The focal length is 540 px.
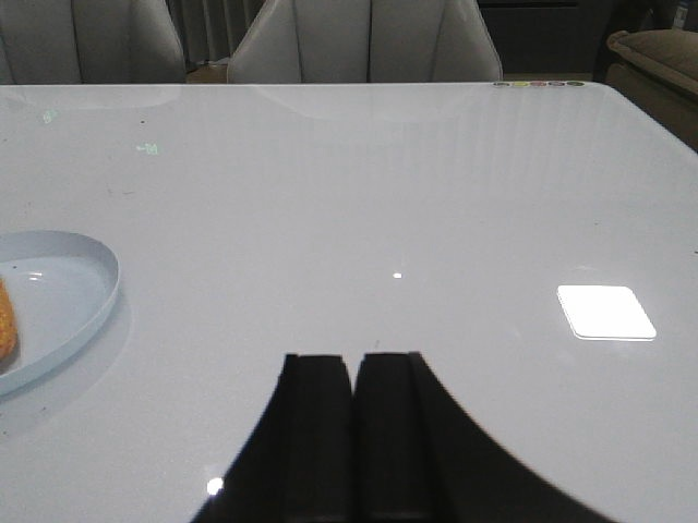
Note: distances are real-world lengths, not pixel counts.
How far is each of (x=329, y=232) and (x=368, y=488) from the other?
1.305 feet

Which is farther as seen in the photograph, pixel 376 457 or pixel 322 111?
pixel 322 111

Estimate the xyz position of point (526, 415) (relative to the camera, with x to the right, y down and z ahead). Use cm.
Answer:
(10.1, 9.4, 30.3)

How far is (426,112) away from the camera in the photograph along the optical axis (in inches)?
29.12

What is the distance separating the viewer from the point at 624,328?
14.30 inches

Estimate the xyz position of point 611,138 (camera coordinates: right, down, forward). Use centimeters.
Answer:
(31.8, -13.2, 64.9)

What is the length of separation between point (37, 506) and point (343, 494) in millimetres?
255

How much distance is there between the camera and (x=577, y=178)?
0.559 meters

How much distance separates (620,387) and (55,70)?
1201mm

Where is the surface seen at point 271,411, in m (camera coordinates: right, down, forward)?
(-0.013, 0.028, 0.093)

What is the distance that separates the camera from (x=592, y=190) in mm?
535

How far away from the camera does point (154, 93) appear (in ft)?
2.710

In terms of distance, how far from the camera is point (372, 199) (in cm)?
52.4

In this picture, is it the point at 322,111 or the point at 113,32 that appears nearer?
the point at 322,111

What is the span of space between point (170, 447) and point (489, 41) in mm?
817

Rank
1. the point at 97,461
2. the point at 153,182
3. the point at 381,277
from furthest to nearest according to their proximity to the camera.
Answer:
the point at 153,182 > the point at 381,277 > the point at 97,461

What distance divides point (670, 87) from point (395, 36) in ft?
2.380

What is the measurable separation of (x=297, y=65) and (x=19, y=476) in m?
0.851

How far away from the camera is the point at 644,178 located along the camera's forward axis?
21.95 inches

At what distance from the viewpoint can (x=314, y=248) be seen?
1.478ft

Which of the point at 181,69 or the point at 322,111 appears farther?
the point at 181,69

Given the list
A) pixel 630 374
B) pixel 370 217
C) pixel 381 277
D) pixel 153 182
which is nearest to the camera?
pixel 630 374

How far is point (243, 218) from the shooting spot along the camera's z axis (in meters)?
0.497
